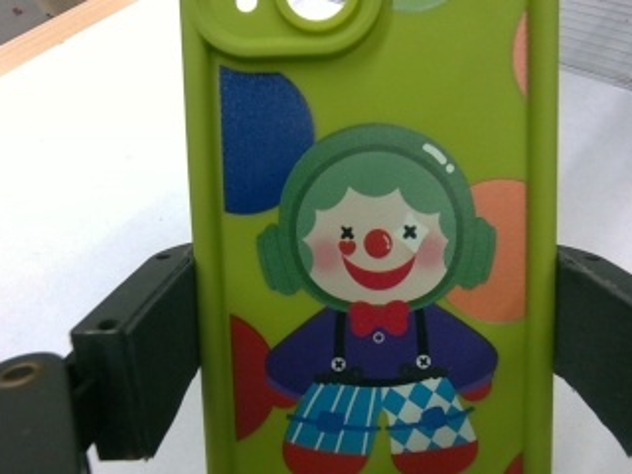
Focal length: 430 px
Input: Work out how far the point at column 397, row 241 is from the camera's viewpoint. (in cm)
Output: The camera is 7.7 cm from the point at column 397, row 241.
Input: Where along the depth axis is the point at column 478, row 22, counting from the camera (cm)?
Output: I'd estimate 7.3 cm.
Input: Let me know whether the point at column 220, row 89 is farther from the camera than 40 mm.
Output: Yes.
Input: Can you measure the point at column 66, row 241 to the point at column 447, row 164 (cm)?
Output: Approximately 20.4 cm.
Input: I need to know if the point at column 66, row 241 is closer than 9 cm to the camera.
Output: No.
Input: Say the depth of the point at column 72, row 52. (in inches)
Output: 12.7 in or so.
